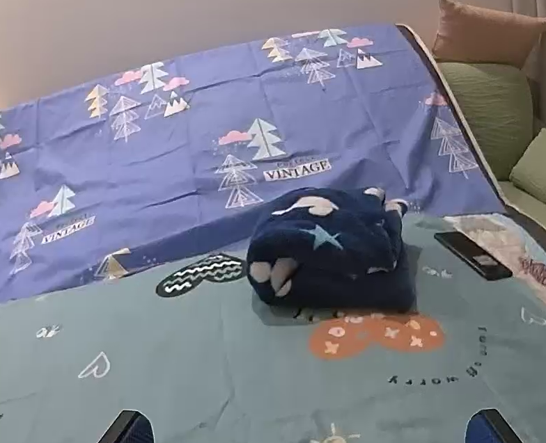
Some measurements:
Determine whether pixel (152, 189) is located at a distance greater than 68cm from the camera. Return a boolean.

true

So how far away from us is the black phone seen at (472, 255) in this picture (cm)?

Looks like 67.6cm.

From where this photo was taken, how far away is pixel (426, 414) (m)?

Close to 0.328m.

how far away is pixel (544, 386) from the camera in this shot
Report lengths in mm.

Approximately 356mm.

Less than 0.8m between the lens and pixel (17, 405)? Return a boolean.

true

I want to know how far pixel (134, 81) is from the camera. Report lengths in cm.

129.6cm or so.

